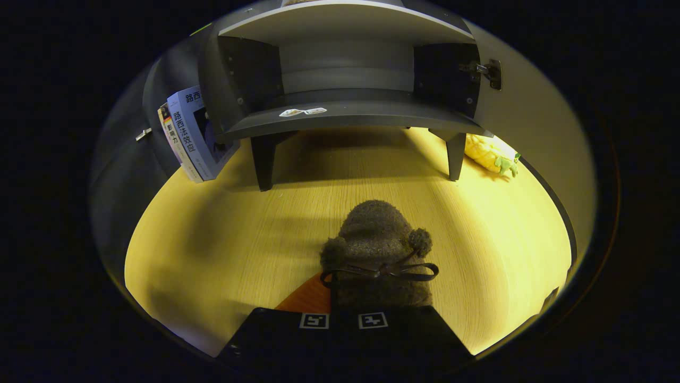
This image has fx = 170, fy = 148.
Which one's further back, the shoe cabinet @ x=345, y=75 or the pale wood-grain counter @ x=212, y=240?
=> The shoe cabinet.
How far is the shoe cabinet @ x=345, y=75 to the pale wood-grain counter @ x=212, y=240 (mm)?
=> 514mm.
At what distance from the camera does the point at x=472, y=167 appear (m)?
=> 0.309m.
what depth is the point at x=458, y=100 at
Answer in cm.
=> 20.9cm.
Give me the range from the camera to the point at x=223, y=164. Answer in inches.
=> 13.7in.
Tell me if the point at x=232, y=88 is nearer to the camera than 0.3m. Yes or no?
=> Yes.
